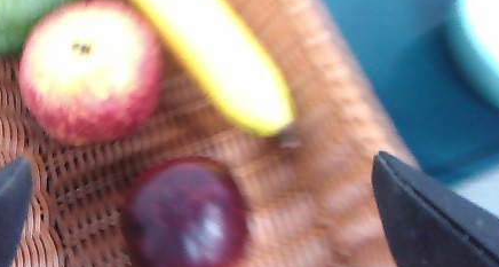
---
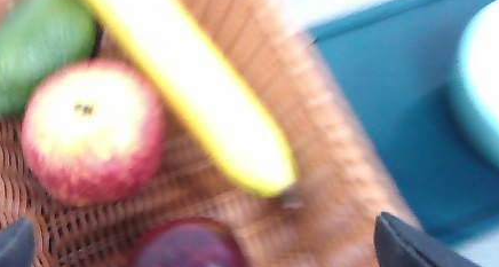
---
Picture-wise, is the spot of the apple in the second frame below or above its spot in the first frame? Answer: below
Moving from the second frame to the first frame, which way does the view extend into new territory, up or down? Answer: down
